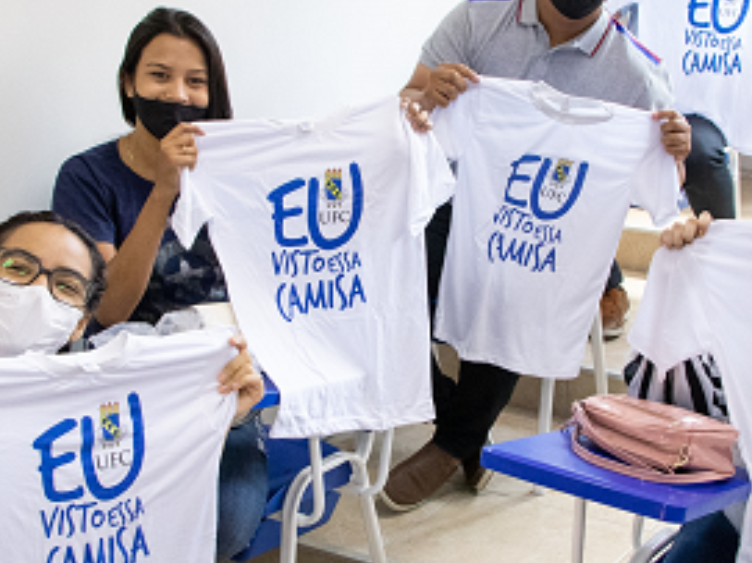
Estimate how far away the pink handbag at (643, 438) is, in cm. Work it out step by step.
Opposite edges: (568, 424), (733, 460)
Real size: about 26.8 cm
Apparent size = sqrt((733 - 568)^2 + (460 - 424)^2) = 169 px
Focal length: about 1230 px
Depth = focal length * real size / apparent size = 1230 * 26.8 / 169 = 195.1 cm
